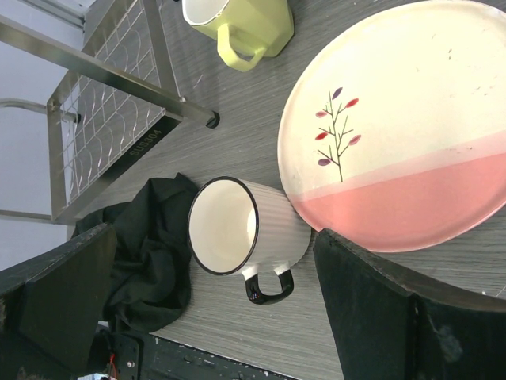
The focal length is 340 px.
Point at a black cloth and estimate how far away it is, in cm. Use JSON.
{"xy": [150, 293], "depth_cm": 41.8}
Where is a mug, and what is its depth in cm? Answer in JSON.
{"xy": [255, 246], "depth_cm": 27.8}
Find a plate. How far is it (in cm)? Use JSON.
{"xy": [418, 120], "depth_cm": 26.7}
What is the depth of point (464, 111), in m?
0.246
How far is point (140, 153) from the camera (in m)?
0.483
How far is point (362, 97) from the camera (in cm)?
30.4
